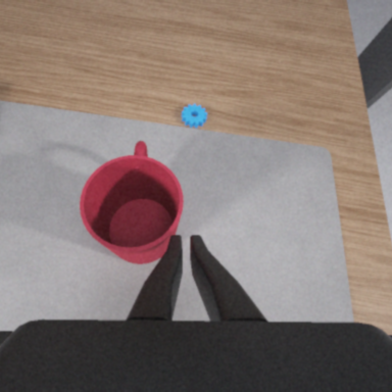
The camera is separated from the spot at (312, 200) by 31 centimetres.
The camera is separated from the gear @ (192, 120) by 32 centimetres.
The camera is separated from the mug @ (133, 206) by 27 centimetres.
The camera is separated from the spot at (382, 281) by 29 centimetres.
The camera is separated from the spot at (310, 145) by 34 centimetres.
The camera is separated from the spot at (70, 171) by 28 centimetres.
